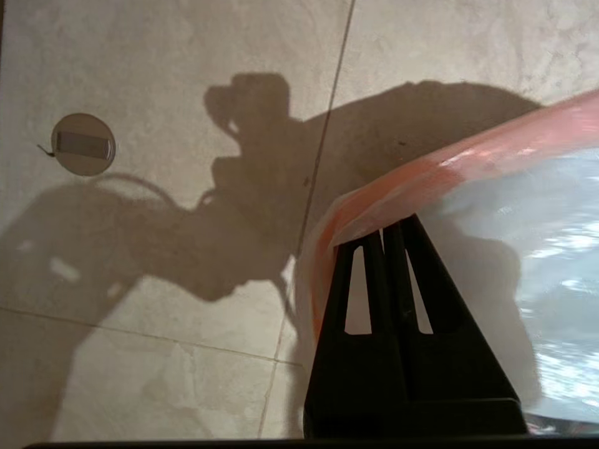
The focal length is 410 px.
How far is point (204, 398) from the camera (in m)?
0.448
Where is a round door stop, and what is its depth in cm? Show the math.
Position in the image: (83, 141)
Edges: (51, 144), (115, 144)
Size in pixels = 115 - 51 = 64 px
True size ≈ 6.3 cm
Depth = focal length · true size / size in pixels = 410 · 6.3 / 64 = 40.4 cm
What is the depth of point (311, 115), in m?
0.397
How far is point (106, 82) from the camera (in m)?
0.387
